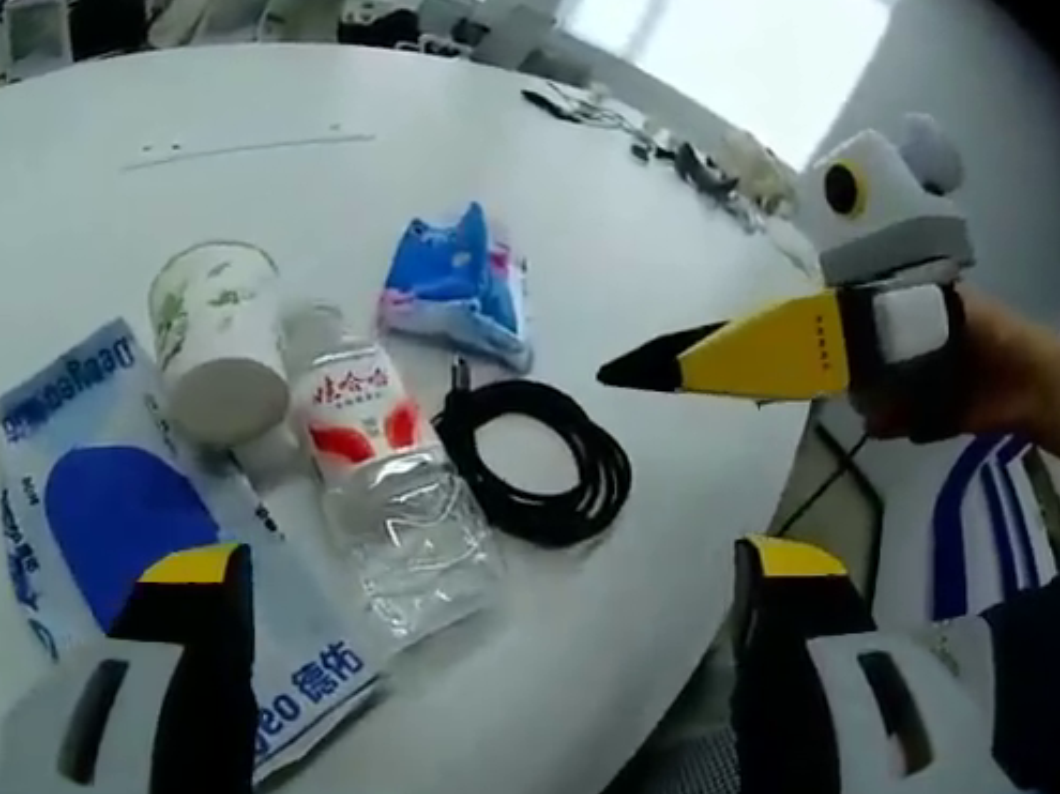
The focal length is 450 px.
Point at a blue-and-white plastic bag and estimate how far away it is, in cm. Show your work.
Pixel: (457, 279)
Endpoints: (397, 254), (523, 296)
Size in the image = √((523 - 397)² + (296 - 254)²) = 133 px
Physical size ≈ 10.3 cm
Distance from the camera = focal length × physical size / size in the image = 450 × 10.3 / 133 = 34.8 cm
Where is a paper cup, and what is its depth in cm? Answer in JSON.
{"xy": [213, 298], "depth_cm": 16.7}
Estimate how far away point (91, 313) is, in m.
0.206
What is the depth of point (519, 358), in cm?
30.3
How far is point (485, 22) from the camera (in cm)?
255.9
